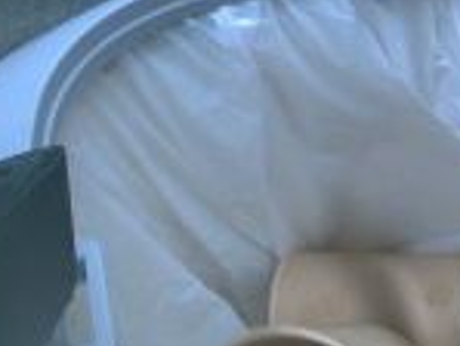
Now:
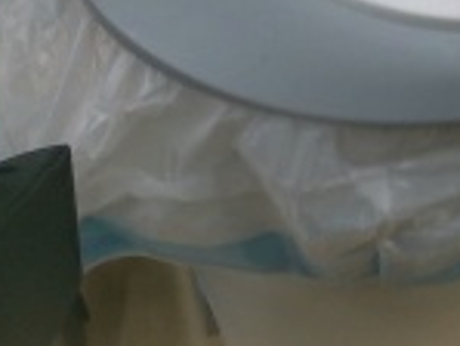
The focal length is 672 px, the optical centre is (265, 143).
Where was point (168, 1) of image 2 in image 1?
out of view
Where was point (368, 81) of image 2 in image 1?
out of view
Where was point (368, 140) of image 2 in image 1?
out of view
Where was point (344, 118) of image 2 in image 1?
out of view
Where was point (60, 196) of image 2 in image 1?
on the gripper
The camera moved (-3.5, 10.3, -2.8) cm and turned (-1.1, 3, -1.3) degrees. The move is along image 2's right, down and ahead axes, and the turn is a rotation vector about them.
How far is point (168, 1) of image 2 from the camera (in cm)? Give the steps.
Match in image 1: out of view, so can't triangulate
Depth ≈ 13.0 cm
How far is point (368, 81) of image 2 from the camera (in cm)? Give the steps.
Match in image 1: out of view, so can't triangulate
Depth ≈ 11.9 cm
